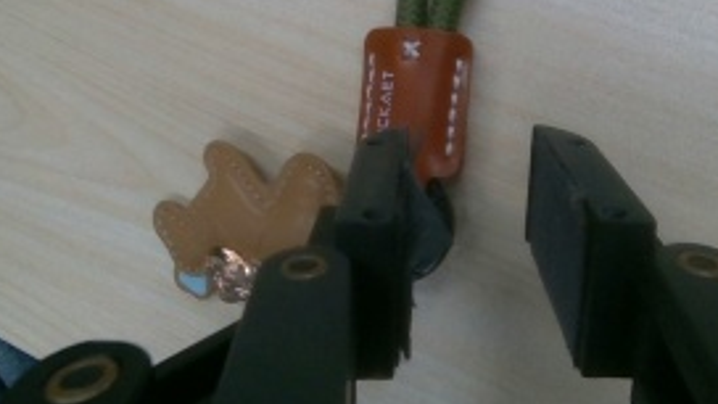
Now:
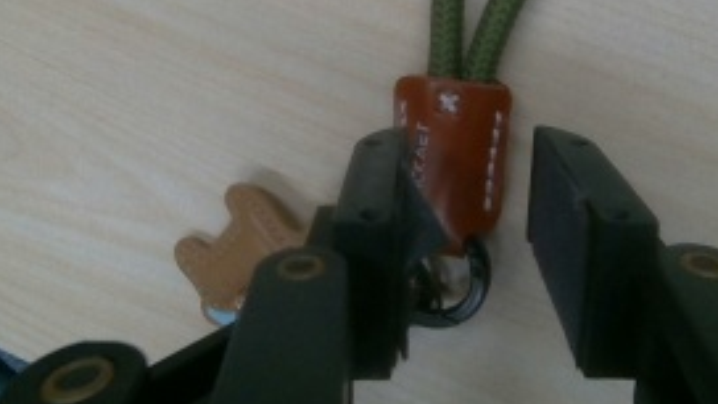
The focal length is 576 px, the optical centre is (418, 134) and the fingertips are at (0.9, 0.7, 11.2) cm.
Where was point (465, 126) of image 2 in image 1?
[427, 71]
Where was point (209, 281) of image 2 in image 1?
[183, 243]
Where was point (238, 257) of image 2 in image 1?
[211, 215]
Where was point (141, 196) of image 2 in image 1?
[126, 161]
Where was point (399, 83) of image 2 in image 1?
[369, 36]
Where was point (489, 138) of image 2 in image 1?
[450, 85]
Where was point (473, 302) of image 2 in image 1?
[438, 254]
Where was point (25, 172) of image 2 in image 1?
[23, 142]
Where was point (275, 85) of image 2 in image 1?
[256, 49]
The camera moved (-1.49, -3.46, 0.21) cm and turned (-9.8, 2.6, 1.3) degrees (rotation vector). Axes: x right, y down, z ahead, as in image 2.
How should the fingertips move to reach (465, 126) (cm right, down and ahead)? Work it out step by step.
Match in image 1: (427, 71)
Lens distortion: small
With the camera's turn undone = (427, 71) rotated by (9.8, -2.6, -1.3) degrees = (398, -32)
Parallax in y = -32 - 126 = -158 px
Pixels from centre = -32 - 134 = -166 px
Depth = (focal length · move down - pixels from centre · move ahead) / parallax = (576 · (-3.46) - (-166) · 0.21) / (-158) = (-1992.96 - (-34.86)) / (-158) = -1958.1 / (-158) = 12.4 cm
Right of the camera = (x - centre x) · depth / focal length = (465 - 418) · 12.4 / 576 = 1.0 cm
Down from the camera = (y - centre y) · depth / focal length = (126 - 134) · 12.4 / 576 = -0.2 cm
From the fingertips = (right, down, depth) - fingertips = (1.0, -0.2, 12.4) - (0.9, 0.7, 11.2) = (0.1, -0.9, 1.2) cm
Would closing now pinch that exact spot? maybe
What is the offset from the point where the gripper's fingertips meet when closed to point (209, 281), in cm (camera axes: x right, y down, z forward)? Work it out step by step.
Match in image 1: (183, 243)
Lens distortion: small
With the camera's turn undone = (183, 243) rotated by (9.8, -2.6, -1.3) degrees = (158, 150)
Parallax in y = 150 - 281 = -131 px
Pixels from centre = 150 - 134 = 16 px
Depth = (focal length · move down - pixels from centre · move ahead) / parallax = (576 · (-3.46) - 16 · 0.21) / (-131) = (-1992.96 - 3.36) / (-131) = -1996.32 / (-131) = 15.2 cm
Right of the camera = (x - centre x) · depth / focal length = (209 - 418) · 15.2 / 576 = -5.5 cm
Down from the camera = (y - centre y) · depth / focal length = (281 - 134) · 15.2 / 576 = 3.9 cm
From the fingertips = (right, down, depth) - fingertips = (-5.5, 3.9, 15.2) - (0.9, 0.7, 11.2) = (-6.4, 3.2, 4.0) cm
Would closing now pinch that exact spot? no
